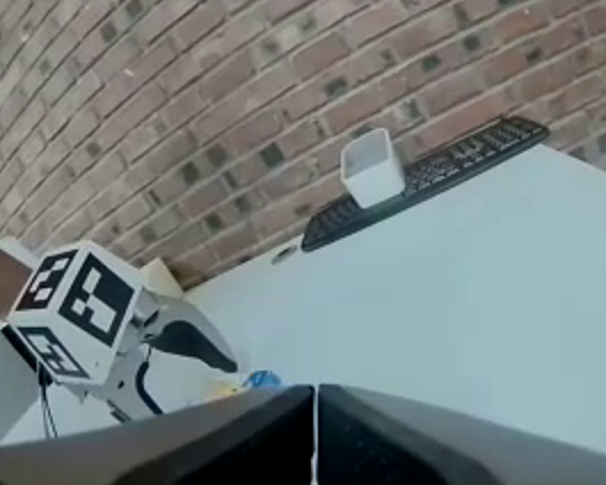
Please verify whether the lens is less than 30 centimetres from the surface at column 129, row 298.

yes

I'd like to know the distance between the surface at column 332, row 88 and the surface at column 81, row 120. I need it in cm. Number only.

58.3

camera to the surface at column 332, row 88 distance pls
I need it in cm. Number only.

61.0

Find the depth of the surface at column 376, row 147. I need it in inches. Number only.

24.6

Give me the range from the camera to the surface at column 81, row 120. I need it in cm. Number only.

71.1

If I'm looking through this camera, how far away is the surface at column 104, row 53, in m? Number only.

0.638

